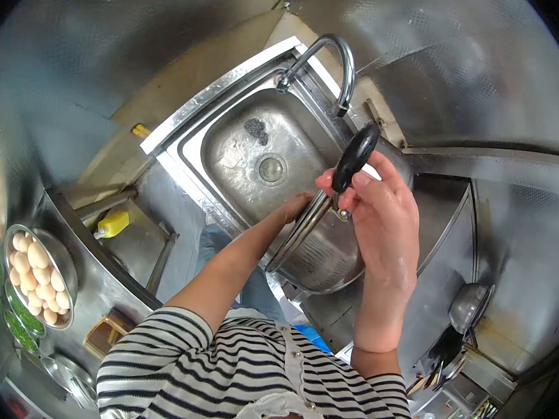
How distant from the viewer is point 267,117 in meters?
0.646

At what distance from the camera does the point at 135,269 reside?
92.3 cm

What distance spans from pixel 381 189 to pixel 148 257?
113.8 cm

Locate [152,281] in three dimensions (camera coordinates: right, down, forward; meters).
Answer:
(-0.431, 0.246, 0.611)

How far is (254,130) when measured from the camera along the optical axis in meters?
0.616

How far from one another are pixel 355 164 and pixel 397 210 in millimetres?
62

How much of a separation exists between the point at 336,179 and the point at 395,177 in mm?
58

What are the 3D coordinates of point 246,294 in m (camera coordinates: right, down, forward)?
(-0.119, 0.308, 0.729)

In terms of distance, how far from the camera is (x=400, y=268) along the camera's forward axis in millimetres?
160

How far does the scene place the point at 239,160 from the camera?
65.8 centimetres

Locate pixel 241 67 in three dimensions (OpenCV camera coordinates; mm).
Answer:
(-80, -307, 386)

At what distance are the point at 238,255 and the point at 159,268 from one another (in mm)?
527

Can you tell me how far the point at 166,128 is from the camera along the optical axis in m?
0.366

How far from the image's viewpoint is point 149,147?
0.363m

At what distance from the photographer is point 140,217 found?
0.897m

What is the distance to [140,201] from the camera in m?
1.025

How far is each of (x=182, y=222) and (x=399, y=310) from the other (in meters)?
1.140
